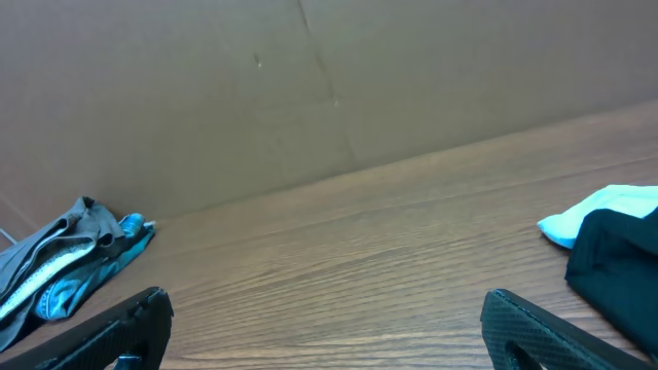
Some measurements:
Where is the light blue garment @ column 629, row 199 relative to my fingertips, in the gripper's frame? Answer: Right by 29.9 centimetres; down by 7.9 centimetres; forward by 22.1 centimetres
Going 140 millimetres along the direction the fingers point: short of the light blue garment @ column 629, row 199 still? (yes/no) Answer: Yes
